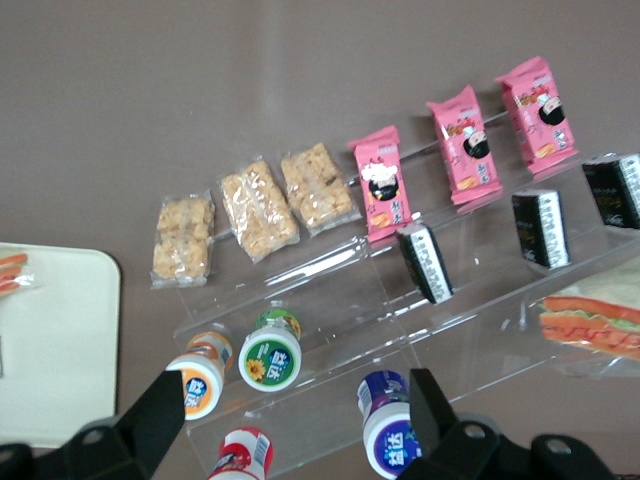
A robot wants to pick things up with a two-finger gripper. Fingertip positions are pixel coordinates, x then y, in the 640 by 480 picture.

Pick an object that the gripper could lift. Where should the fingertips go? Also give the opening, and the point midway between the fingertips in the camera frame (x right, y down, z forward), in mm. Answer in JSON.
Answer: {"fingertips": [[397, 270], [444, 251]], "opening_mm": 52, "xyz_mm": [99, 21, 394]}

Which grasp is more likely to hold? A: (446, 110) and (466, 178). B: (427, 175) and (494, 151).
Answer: B

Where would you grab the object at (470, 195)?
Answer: [[427, 168], [489, 140]]

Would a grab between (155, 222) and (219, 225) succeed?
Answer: Yes

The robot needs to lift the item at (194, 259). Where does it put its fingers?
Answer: [[152, 239], [222, 239]]

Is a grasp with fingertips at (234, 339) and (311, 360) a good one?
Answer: Yes

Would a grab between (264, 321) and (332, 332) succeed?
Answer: No

